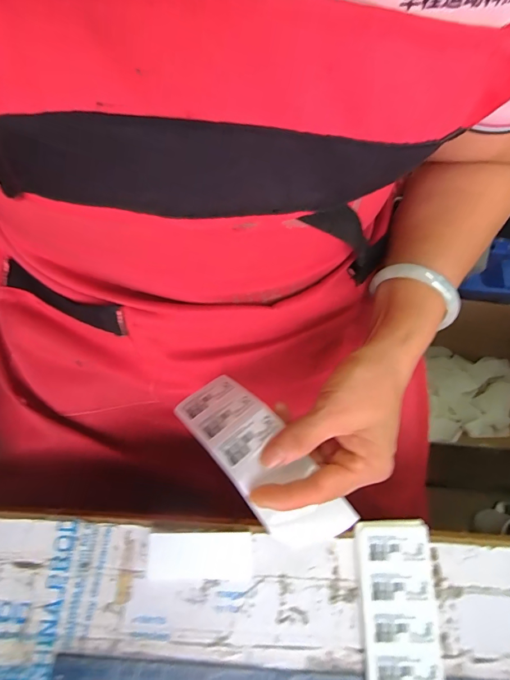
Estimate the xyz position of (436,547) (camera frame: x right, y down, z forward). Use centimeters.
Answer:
(14.3, 16.4, 28.1)

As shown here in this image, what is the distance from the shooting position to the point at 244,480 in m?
0.233

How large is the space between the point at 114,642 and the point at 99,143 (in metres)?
0.327

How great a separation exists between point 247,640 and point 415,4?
38.1cm

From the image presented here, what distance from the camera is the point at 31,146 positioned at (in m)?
0.148

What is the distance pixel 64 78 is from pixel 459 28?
0.536 feet

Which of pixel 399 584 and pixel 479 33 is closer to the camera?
pixel 479 33

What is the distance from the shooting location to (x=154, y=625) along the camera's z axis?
264 mm

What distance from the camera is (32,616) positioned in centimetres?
26.3

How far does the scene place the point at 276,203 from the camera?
0.647 ft

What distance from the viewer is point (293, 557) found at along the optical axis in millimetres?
279

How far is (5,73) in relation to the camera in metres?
0.125

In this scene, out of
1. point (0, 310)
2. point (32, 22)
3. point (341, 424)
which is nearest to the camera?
point (32, 22)

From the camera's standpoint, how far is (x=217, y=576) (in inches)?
10.70

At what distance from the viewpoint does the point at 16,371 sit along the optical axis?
32.3cm

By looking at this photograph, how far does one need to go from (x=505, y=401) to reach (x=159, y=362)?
1102mm

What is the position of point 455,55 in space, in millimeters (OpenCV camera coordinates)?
(91, -129, 162)

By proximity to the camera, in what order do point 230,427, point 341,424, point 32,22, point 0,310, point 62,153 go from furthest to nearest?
point 0,310, point 230,427, point 341,424, point 62,153, point 32,22

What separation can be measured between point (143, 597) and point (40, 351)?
0.218 m

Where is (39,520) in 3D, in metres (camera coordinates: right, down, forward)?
(-0.170, 0.142, 0.280)

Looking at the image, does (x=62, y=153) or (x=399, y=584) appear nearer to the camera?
(x=62, y=153)

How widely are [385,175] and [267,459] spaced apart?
193 mm

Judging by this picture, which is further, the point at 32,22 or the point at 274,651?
the point at 274,651
